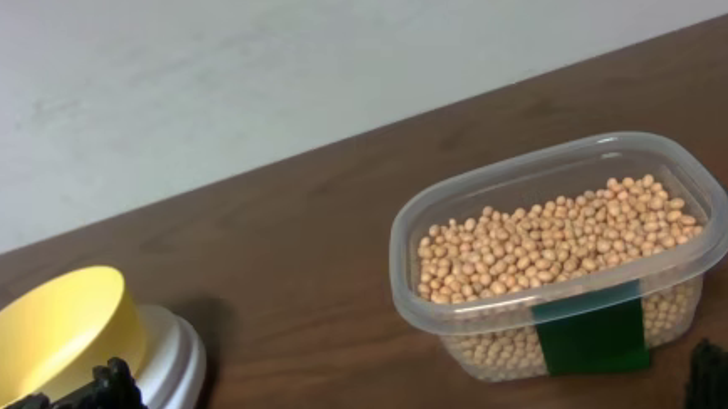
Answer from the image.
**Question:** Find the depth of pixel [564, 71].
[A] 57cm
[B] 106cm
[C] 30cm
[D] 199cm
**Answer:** A

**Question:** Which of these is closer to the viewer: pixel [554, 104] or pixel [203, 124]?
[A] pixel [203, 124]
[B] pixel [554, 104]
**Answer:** B

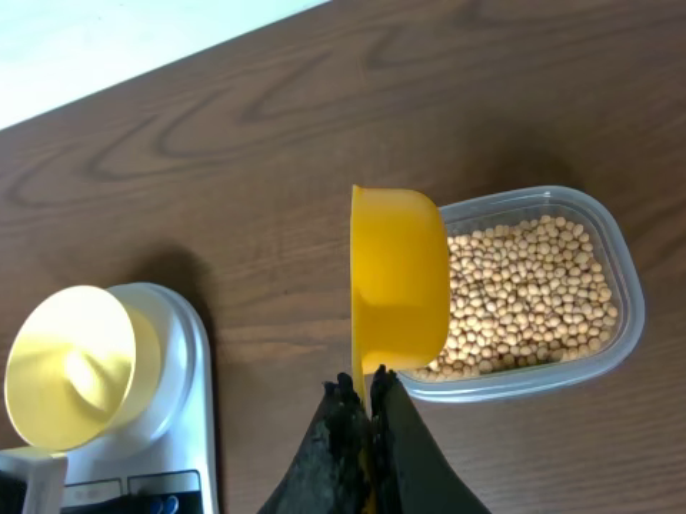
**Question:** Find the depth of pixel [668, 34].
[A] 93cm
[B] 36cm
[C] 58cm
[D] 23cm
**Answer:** B

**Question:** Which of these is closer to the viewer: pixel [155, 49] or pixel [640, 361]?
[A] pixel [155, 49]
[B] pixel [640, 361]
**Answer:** B

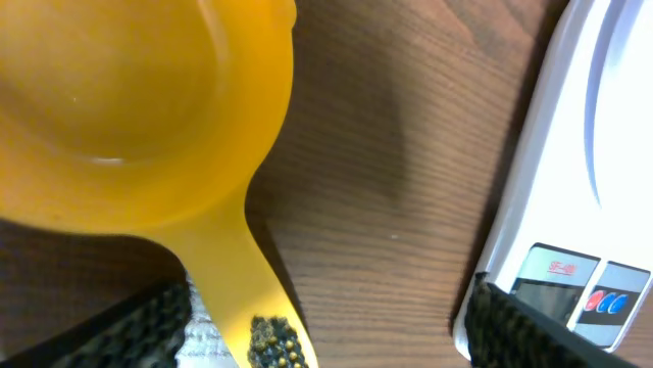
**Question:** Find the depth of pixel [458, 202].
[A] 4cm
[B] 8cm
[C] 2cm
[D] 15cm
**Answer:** D

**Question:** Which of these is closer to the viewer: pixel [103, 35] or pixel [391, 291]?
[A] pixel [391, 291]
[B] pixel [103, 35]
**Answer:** B

